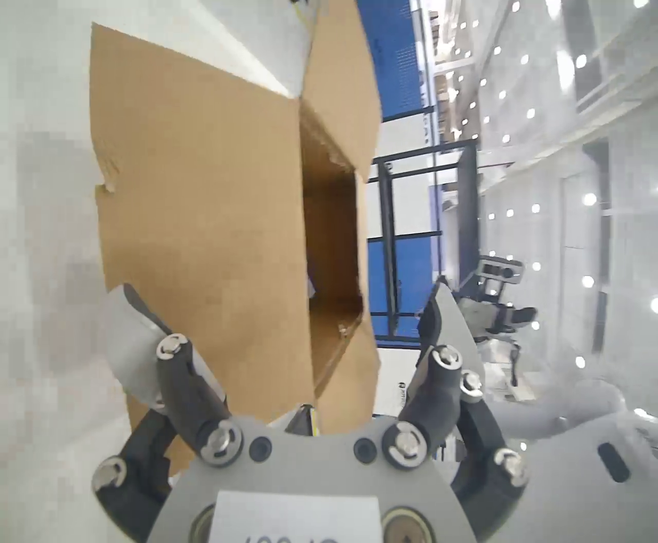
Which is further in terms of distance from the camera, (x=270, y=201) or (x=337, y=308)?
(x=337, y=308)

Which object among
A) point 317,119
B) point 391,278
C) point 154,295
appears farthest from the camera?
point 391,278

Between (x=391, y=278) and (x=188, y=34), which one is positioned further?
(x=391, y=278)

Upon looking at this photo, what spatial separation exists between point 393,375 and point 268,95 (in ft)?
12.215

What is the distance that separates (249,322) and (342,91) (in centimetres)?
25.1

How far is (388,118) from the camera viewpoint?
274.6 cm

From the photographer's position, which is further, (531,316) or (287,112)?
(531,316)

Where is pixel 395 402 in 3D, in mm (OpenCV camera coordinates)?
(1145, 1793, 3437)

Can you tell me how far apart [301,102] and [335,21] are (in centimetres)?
9.4

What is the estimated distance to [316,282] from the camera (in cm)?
47.6

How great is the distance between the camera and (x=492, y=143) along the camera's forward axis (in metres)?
5.057

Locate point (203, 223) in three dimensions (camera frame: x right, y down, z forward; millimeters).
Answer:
(-63, -29, 138)

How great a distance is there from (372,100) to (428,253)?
2.899 m

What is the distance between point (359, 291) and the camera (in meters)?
0.431

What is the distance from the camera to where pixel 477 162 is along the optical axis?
867 millimetres

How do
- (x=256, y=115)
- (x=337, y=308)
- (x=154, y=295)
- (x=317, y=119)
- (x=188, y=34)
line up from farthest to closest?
(x=337, y=308) > (x=188, y=34) > (x=317, y=119) > (x=256, y=115) > (x=154, y=295)

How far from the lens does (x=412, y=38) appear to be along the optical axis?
8.099 ft

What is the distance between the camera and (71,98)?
165mm

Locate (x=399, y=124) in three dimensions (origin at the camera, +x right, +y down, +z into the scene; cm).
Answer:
(96.2, -172.6, 274.3)

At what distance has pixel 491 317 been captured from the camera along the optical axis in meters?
0.363

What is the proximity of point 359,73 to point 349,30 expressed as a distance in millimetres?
55

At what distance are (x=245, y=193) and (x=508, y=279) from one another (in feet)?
1.464

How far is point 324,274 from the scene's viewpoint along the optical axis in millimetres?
467
